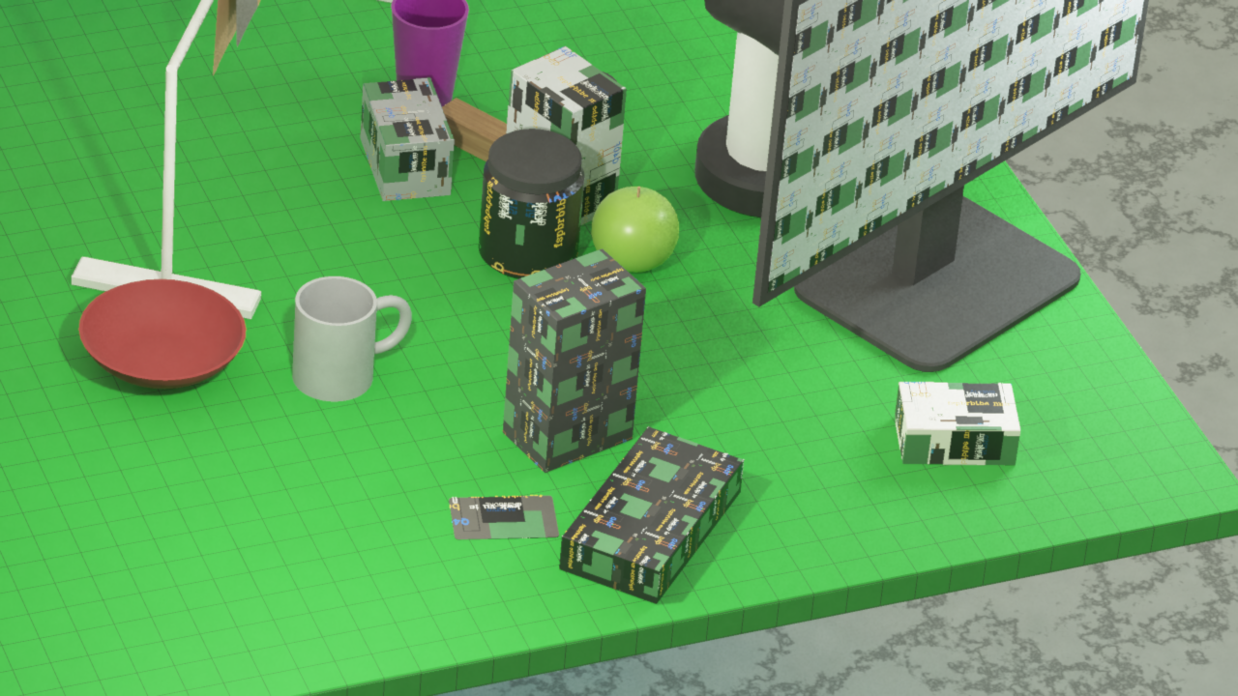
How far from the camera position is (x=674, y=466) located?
448.0 cm

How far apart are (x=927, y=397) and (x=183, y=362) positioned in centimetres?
62.7

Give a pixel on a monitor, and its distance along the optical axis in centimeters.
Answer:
[910,156], 461.5 centimeters

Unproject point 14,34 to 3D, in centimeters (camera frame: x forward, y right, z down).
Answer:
(496.9, -55.2, -28.6)

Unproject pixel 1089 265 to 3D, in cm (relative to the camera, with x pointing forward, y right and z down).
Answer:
(634.5, 54.8, -9.6)

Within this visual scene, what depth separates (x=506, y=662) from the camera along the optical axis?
4.338m

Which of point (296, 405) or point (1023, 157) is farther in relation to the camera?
point (1023, 157)

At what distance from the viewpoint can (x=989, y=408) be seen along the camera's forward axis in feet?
14.987

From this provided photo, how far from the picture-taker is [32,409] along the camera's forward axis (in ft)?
14.886

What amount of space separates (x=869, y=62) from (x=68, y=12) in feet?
2.885

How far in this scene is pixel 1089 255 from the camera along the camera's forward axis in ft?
20.868

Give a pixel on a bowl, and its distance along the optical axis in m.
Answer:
(162, 333), 4.626 m

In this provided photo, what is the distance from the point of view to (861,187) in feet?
15.022

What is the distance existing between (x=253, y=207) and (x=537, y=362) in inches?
16.79

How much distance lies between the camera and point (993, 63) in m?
4.646

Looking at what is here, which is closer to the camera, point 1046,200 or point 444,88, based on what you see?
point 444,88

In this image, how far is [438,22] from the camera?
4.912 m

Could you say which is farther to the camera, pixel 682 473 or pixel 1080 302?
pixel 1080 302

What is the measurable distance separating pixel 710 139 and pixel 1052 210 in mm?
1631
